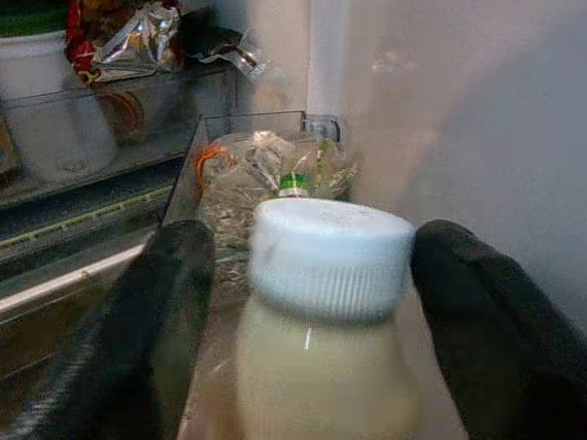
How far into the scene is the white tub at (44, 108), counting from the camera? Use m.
Approx. 0.405 metres
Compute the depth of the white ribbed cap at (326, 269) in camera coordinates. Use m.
Approx. 0.082 metres
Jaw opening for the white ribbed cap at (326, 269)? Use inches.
Approx. 1.3 inches
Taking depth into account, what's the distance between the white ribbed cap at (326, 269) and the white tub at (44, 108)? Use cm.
Approx. 42.2 centimetres
